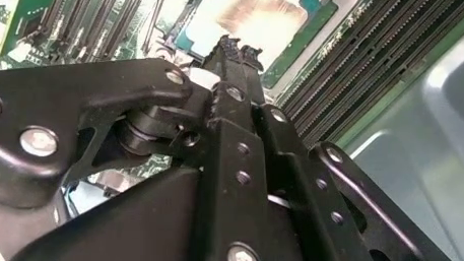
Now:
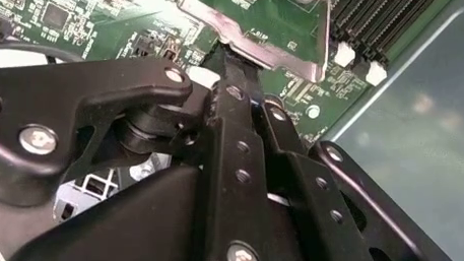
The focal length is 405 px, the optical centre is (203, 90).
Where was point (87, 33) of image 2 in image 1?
hidden
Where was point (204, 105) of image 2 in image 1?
on the gripper
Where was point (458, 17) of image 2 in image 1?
[377, 138]
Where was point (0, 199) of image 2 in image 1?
on the gripper
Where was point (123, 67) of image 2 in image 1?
on the gripper
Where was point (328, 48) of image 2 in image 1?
hidden
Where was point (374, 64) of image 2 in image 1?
hidden
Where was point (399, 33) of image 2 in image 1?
hidden
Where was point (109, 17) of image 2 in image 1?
hidden
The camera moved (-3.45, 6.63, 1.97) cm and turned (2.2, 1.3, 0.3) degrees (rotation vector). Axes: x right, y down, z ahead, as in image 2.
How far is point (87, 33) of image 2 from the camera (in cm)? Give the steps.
In image 1: hidden, so can't triangulate
Depth ≈ 20.7 cm
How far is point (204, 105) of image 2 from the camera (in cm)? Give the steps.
In image 1: it moves with the camera, so can't triangulate
Depth ≈ 12.0 cm
